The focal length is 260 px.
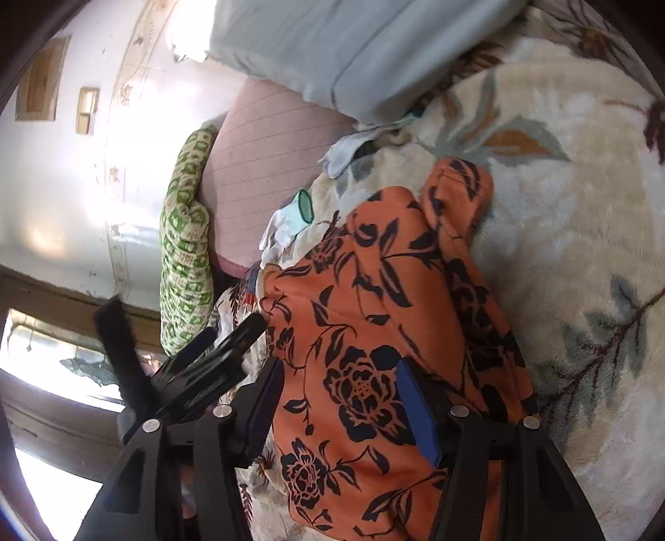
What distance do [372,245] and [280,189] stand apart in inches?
12.72

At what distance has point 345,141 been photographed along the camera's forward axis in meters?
0.28

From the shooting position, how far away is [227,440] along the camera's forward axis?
6.4 cm

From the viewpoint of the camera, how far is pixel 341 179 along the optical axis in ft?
1.01

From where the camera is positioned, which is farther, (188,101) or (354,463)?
(188,101)

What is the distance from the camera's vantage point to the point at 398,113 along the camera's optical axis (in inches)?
8.07

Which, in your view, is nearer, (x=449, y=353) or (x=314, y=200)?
(x=449, y=353)

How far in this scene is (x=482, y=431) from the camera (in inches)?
2.40

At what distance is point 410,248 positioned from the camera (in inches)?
5.23

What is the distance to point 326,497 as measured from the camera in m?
0.14

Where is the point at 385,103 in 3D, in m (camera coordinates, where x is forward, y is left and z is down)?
(0.177, -0.043, -0.167)

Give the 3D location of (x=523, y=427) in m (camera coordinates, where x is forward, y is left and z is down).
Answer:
(0.058, -0.061, 0.044)

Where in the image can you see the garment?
(374,333)

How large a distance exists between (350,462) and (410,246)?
0.446ft

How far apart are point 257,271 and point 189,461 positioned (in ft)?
1.73

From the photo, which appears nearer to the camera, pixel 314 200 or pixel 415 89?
pixel 415 89

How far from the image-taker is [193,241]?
46.5cm

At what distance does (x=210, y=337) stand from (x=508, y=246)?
0.724 feet
